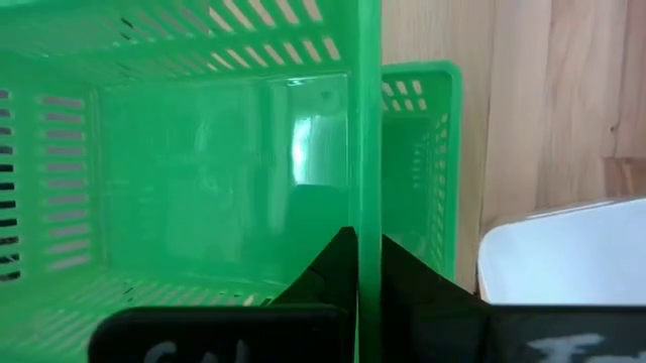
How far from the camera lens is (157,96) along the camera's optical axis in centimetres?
22.0

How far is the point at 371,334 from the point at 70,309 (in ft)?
0.707

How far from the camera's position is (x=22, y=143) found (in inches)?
7.87

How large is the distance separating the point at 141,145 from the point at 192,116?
0.150ft

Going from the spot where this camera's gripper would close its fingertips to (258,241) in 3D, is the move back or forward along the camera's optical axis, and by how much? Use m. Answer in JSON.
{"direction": "forward", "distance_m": 0.101}

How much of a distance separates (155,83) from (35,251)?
0.134m

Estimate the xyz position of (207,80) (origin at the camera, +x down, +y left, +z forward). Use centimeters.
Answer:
(-6.7, 7.6, 21.0)

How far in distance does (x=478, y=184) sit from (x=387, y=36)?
18.0cm

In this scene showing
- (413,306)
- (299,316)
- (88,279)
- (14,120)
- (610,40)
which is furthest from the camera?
(610,40)

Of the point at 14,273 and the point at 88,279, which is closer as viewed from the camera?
the point at 14,273

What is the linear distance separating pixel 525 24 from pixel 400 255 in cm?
31.7

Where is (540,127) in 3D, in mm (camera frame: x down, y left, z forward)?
(-52, -196, 296)

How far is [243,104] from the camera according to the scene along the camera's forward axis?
0.674 ft

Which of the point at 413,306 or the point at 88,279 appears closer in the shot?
the point at 413,306

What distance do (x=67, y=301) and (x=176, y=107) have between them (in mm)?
144

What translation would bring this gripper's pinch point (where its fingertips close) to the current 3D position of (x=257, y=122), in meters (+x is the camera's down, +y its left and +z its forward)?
(-0.058, 0.053, 0.094)

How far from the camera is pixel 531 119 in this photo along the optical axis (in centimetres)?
29.9

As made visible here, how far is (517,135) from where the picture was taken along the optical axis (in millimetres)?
303

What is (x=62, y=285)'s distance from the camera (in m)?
0.220

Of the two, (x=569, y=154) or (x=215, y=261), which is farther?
(x=569, y=154)

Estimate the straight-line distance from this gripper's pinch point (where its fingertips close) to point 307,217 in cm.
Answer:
9.4

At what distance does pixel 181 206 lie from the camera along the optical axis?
223 millimetres

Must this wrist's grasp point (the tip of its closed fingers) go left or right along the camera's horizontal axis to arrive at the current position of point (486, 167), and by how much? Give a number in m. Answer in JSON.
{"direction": "right", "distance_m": 0.145}

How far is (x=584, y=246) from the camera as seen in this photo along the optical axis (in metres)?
0.242

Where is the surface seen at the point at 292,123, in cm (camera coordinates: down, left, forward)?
(-3.7, 2.0, 19.8)

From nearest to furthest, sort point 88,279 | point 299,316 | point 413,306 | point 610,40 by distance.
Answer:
point 299,316
point 413,306
point 88,279
point 610,40

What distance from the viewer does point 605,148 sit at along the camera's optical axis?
279 millimetres
